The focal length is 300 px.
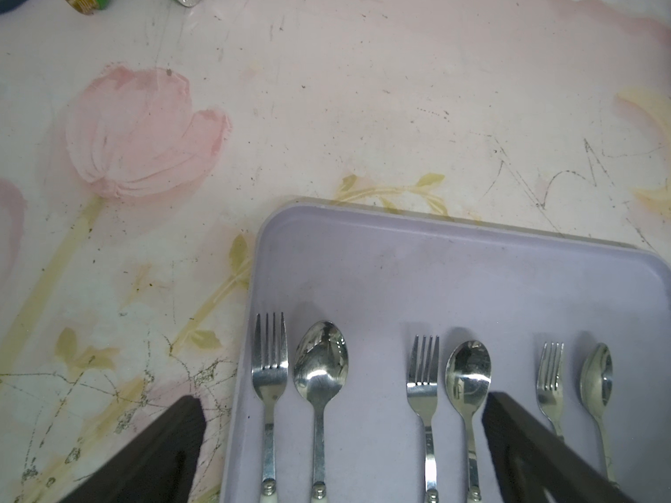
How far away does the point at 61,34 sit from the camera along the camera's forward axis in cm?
23.7

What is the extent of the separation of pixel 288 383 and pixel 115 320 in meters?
0.121

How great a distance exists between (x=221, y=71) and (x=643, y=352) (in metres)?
0.434

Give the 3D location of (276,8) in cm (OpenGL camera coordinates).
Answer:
(-5.5, 21.6, -27.7)

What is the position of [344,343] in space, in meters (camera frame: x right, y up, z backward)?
(0.006, -0.059, -0.204)

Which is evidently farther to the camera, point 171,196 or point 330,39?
point 330,39

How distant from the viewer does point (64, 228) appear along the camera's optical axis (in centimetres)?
21.0

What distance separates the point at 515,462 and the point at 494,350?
0.173m

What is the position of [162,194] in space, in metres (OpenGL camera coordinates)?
(-0.129, 0.040, -0.225)

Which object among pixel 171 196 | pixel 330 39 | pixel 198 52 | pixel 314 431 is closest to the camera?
pixel 314 431

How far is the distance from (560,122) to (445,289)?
221 mm

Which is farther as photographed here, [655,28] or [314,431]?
[655,28]

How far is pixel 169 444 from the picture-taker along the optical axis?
0.081 metres

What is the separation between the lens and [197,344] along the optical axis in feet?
0.678

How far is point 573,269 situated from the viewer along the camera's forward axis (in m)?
0.262

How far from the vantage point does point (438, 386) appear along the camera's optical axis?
8.79 inches

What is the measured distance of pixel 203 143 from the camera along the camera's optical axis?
238mm

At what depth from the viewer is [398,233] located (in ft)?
0.803

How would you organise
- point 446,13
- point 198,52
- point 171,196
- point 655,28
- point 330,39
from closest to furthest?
point 171,196 → point 198,52 → point 330,39 → point 446,13 → point 655,28

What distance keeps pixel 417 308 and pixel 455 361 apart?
44 millimetres

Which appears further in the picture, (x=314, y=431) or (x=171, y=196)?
(x=171, y=196)

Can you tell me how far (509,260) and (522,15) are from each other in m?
0.278

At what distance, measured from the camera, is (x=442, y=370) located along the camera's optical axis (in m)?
0.226
